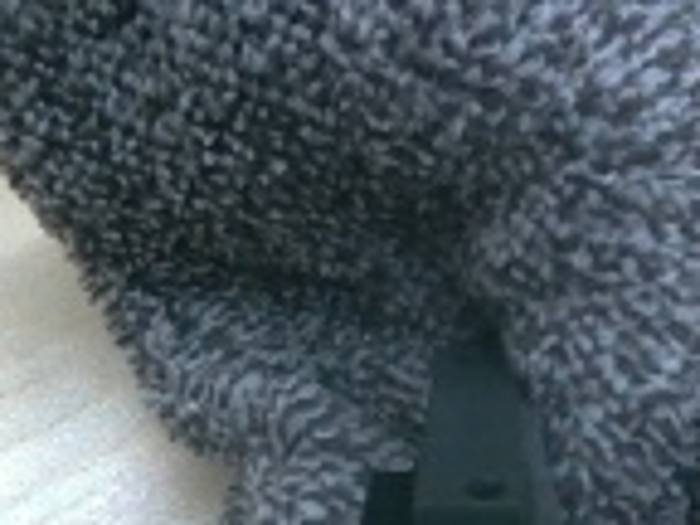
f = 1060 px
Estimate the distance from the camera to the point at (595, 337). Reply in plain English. 0.075 m.
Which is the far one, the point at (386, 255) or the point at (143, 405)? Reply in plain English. That's the point at (143, 405).
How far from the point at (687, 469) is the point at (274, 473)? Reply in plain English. About 0.038 m, straight-line.
